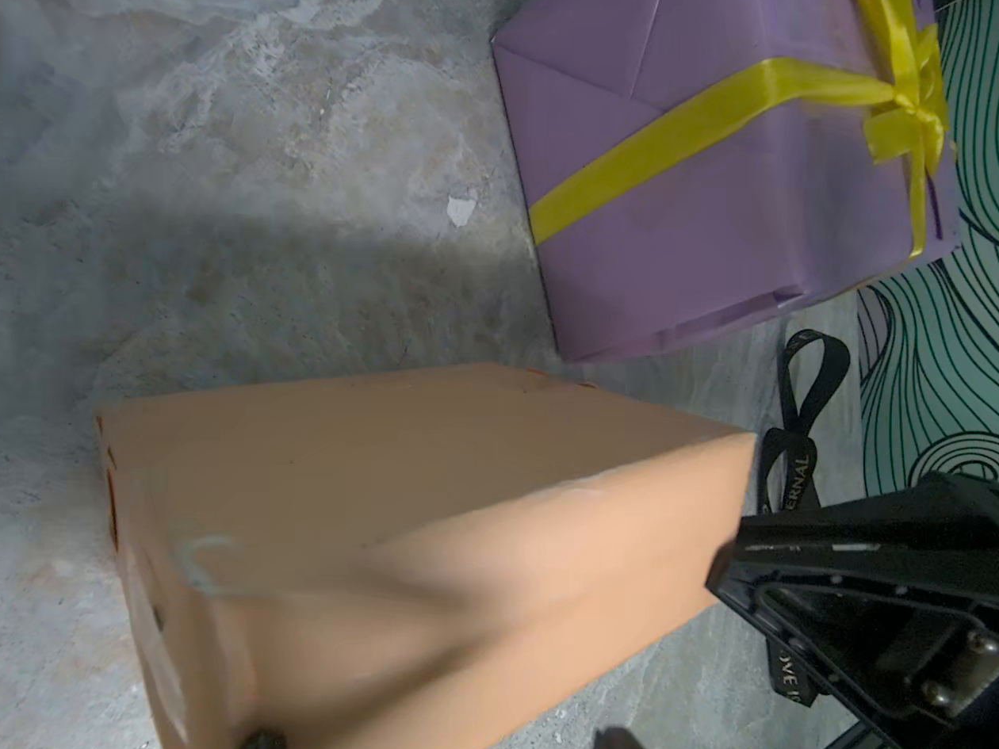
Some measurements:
> Suppose the shiny yellow ribbon located at x=909, y=109 stays put and the gripper edges right from the camera's view. Does the gap between them shrink?
yes
> If the gripper shifted slightly right, as seen from its camera, would its distance to the shiny yellow ribbon located at x=909, y=109 become smaller or larger?
smaller
